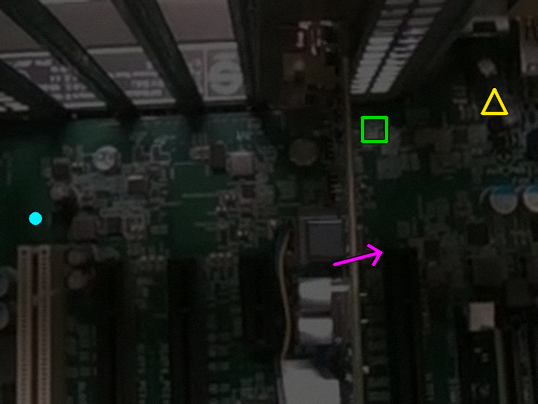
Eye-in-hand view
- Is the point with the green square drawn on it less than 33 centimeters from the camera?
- yes
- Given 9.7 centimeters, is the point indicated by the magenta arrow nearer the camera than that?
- no
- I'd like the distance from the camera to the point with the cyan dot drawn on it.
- approx. 23.3 centimeters
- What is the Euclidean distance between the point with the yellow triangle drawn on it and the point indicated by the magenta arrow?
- approx. 5.6 centimeters
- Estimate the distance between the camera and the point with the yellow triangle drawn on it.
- approx. 23.3 centimeters
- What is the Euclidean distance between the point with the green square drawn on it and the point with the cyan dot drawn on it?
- approx. 10.3 centimeters
